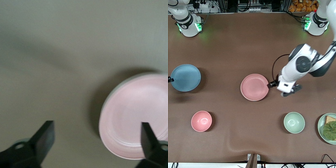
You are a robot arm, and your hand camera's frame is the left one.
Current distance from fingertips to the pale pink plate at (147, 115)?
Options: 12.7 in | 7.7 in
7.7 in

